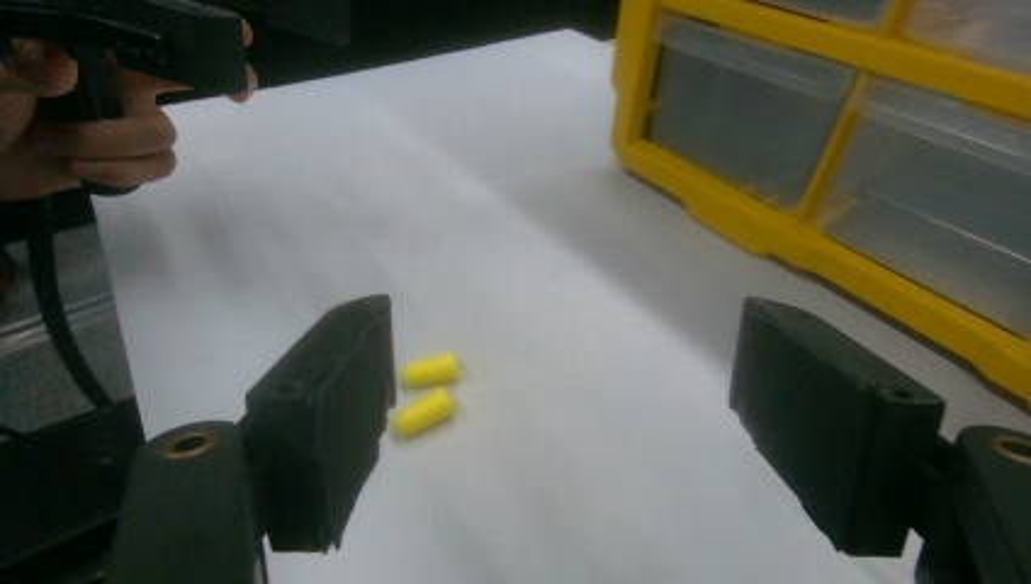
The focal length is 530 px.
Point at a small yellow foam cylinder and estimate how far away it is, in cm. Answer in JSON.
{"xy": [431, 407], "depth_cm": 21.0}
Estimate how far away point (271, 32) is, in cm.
45.1
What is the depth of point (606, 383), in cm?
23.4
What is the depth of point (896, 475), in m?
0.069
